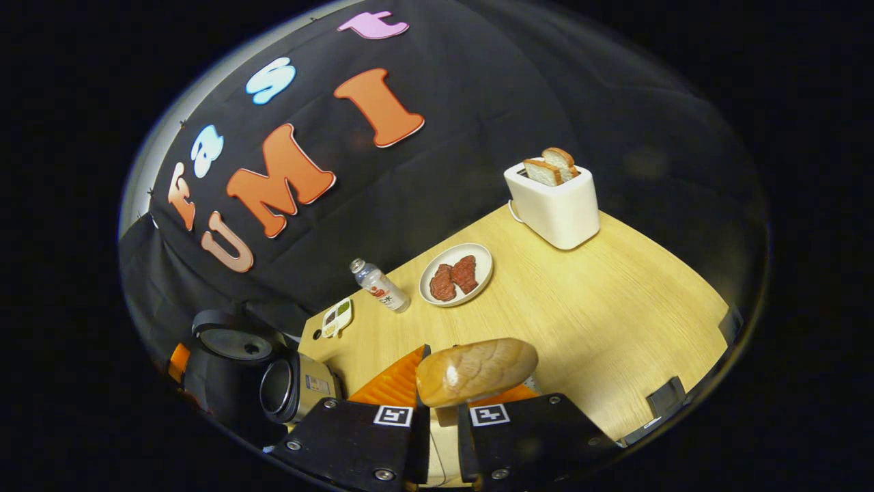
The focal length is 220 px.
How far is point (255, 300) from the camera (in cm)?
74.5
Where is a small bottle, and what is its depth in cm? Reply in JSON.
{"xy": [371, 279], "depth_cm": 49.3}
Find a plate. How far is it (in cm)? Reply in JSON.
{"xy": [468, 248], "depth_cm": 58.8}
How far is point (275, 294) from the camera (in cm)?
76.4
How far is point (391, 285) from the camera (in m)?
0.53
